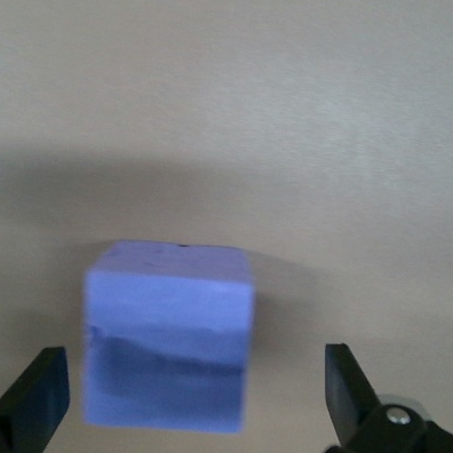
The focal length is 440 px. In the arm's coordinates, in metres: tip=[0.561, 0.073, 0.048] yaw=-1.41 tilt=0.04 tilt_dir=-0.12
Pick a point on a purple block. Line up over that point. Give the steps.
Purple block: at (169, 308)
Going straight down, the gripper lands at: (197, 351)
Gap right in the image ≈ -0.009 m
Gap up in the image ≈ 0.020 m
Image right, in the arm's axes = (cos(yaw), sin(yaw)) = (cos(-1.41), sin(-1.41)) = (0.160, -0.987)
Image up, in the arm's axes = (-sin(yaw), cos(yaw)) = (0.987, 0.160)
Move = gap right * image right + gap up * image up = -0.009 * (0.160, -0.987) + 0.020 * (0.987, 0.160) = (0.018, 0.012) m
Target = tip + move = (0.561, 0.073) + (0.018, 0.012) = (0.579, 0.085) m
Distance to move = sqrt(0.018^2 + 0.012^2) = 0.022 m
Already lined up (within 0.02 m)? 0.022 >= 0.02, so no
